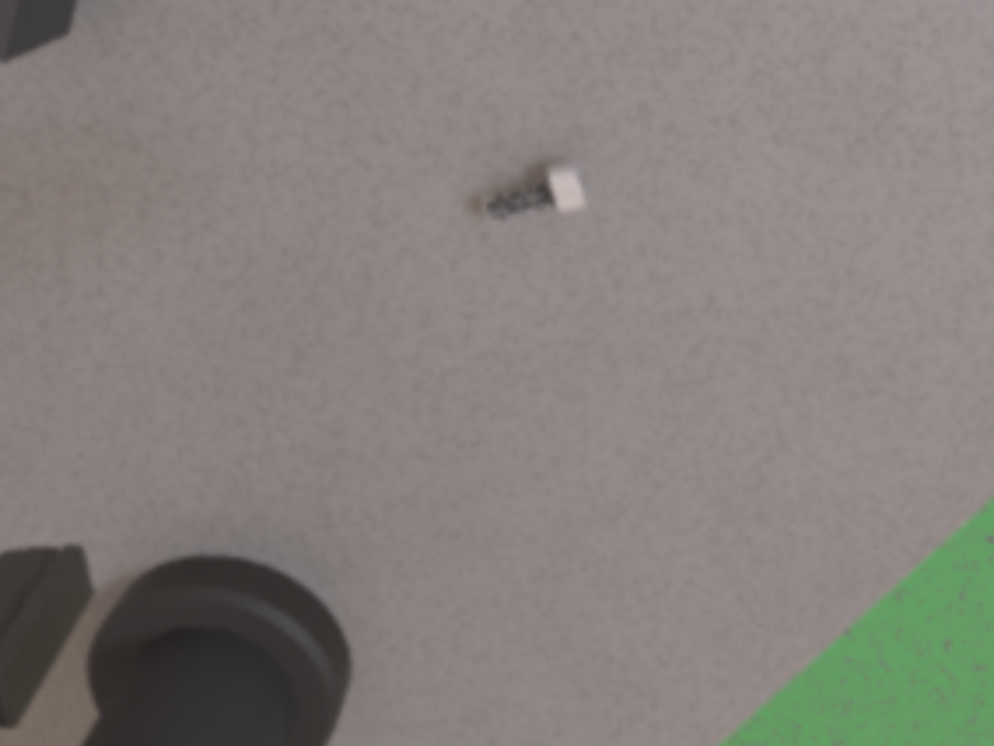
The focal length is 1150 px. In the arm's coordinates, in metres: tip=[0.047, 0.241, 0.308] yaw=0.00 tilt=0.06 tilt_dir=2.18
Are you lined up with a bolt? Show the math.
Bolt: at (544, 194)
Where the gripper would land: (641, 8)
Offset right in the image: about -0.028 m
Offset up in the image: about -0.052 m
Image right, in the arm's axes = (cos(yaw), sin(yaw)) = (cos(0.00), sin(0.00)) = (1.000, 0.000)
Image up, in the arm's axes = (-sin(yaw), cos(yaw)) = (0.000, 1.000)
Move = offset right * image right + offset up * image up = -0.028 * (1.000, 0.000) + (-0.052) * (0.000, 1.000) = (-0.028, -0.052) m
Target = tip + move = (0.047, 0.241) + (-0.028, -0.052) = (0.019, 0.189) m
Distance to move = sqrt((-0.028)^2 + (-0.052)^2) = 0.059 m
Lined up (within 0.02 m)? 0.059 >= 0.02, so no
